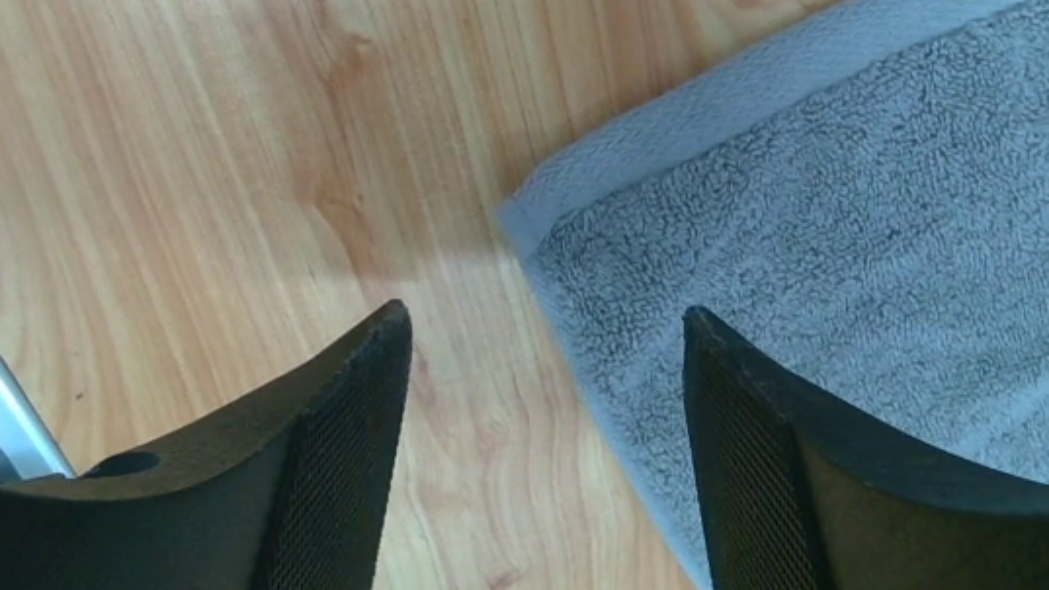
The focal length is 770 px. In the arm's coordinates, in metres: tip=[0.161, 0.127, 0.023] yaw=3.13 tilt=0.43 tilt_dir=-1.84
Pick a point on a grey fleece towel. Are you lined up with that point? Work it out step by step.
Grey fleece towel: at (909, 190)
Where the gripper would land: (536, 286)
Offset right in the image ~ 0.081 m
Offset up in the image ~ 0.019 m
Image right, in the arm's axes = (cos(yaw), sin(yaw)) = (cos(3.13), sin(3.13)) = (-1.000, 0.012)
Image up, in the arm's axes = (-sin(yaw), cos(yaw)) = (-0.012, -1.000)
Move = offset right * image right + offset up * image up = 0.081 * (-1.000, 0.012) + 0.019 * (-0.012, -1.000) = (-0.081, -0.018) m
Goal = tip + move = (0.161, 0.127) + (-0.081, -0.018) = (0.080, 0.109) m
Distance to move = sqrt((-0.081)**2 + (-0.018)**2) = 0.083 m
Lined up (within 0.02 m)? 0.083 >= 0.02, so no
